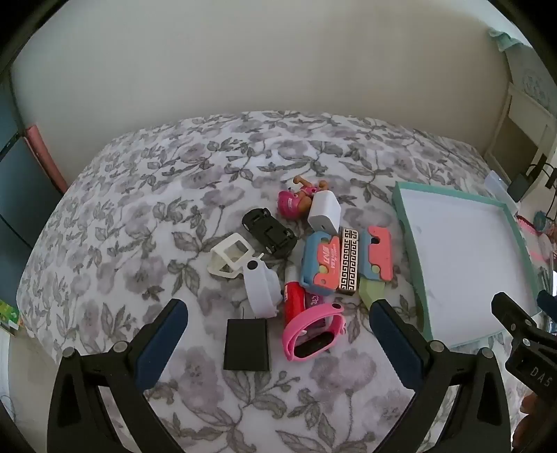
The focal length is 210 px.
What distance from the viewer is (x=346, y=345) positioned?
0.18 m

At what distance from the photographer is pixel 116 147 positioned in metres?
0.51

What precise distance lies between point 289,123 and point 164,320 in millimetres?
459

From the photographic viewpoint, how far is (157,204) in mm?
313

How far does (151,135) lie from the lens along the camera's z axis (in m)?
0.49

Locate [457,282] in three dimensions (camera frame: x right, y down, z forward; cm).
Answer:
(23.1, 5.5, 19.9)

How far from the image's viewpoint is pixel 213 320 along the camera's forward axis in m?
0.21

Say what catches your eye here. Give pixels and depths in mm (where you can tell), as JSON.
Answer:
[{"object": "black charger", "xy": [246, 344], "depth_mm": 170}, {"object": "pink watch", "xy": [311, 331], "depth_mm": 198}, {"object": "black toy car", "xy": [269, 232], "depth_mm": 237}, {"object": "white band", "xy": [260, 286]}, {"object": "patterned box", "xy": [348, 263], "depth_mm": 220}, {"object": "doll", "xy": [296, 199], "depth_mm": 250}]

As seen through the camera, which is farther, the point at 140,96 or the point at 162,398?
the point at 140,96

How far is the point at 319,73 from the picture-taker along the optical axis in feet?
1.31

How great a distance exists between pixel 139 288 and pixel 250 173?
24.2 cm

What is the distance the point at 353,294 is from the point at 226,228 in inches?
6.93

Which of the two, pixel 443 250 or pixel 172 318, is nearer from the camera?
pixel 172 318

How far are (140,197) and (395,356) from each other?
423 millimetres

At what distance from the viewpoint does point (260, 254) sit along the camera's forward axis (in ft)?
0.82

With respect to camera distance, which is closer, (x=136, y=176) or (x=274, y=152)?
(x=274, y=152)

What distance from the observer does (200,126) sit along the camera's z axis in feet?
1.53

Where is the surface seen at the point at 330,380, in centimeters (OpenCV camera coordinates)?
(5.0, 13.3, 16.7)
